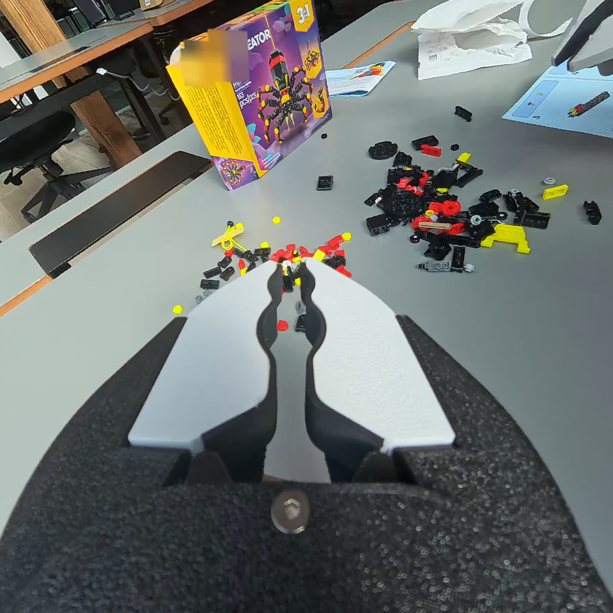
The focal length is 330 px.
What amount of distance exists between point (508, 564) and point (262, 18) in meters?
0.430

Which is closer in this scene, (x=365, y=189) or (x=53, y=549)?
(x=53, y=549)

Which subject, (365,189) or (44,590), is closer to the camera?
(44,590)

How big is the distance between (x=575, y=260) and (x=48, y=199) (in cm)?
243.2

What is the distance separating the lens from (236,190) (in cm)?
38.8

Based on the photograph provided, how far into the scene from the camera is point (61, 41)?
163.7 centimetres

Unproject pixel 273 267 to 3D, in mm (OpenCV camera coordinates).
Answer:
(-12, -15, 116)

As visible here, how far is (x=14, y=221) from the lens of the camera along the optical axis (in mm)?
2140

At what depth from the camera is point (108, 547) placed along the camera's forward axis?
47 millimetres

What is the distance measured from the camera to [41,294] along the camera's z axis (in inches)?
13.61

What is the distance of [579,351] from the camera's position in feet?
0.645

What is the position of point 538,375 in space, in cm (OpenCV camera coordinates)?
(13.1, 3.7, 19.4)

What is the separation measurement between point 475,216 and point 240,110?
10.24 inches

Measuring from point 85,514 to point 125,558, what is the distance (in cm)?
1.3

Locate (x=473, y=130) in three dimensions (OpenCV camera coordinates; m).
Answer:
(0.183, -0.196, 0.353)

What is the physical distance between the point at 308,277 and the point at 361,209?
0.221 m

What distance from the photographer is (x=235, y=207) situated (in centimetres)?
36.6

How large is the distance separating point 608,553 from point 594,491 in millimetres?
23

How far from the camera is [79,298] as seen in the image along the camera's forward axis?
1.074 ft

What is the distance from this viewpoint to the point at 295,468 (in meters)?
0.192
